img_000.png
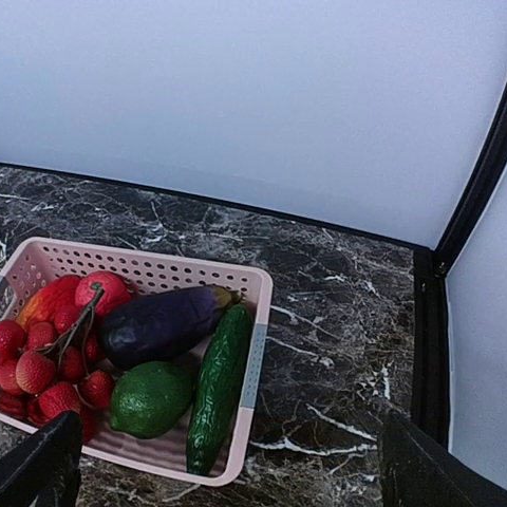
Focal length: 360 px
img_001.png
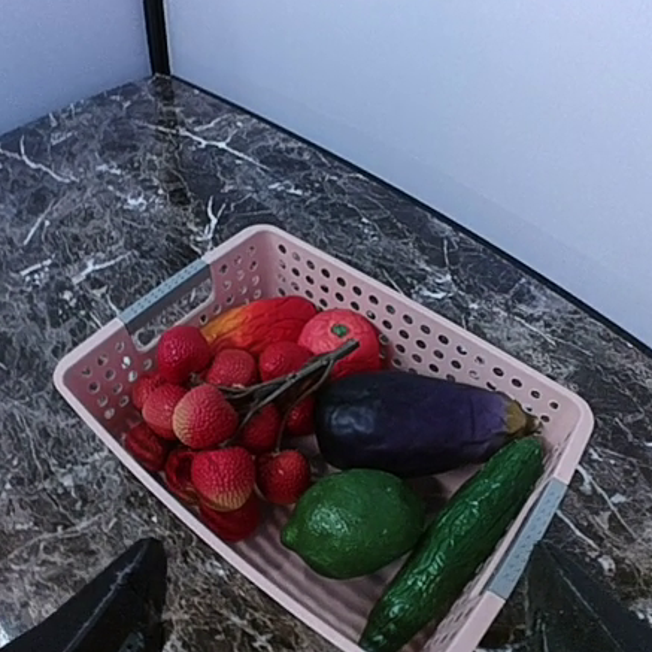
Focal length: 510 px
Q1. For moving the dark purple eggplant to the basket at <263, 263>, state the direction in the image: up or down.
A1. up

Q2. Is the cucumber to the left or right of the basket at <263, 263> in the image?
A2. right

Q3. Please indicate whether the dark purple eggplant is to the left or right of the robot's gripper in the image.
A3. right

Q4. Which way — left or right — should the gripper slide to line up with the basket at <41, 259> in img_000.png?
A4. left

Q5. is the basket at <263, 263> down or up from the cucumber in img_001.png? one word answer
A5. up

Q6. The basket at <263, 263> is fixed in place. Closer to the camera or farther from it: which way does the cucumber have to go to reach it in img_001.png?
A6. farther

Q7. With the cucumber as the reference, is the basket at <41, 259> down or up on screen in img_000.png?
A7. up

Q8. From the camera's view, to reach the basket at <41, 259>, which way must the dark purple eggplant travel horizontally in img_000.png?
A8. left

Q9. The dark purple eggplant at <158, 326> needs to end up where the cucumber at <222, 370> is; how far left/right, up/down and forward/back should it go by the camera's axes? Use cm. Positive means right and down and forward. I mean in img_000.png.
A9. 5.9, 3.7, -1.2

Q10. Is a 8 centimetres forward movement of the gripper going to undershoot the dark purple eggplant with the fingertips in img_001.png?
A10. Yes.

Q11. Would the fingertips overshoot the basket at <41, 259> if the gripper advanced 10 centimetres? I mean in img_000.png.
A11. No.

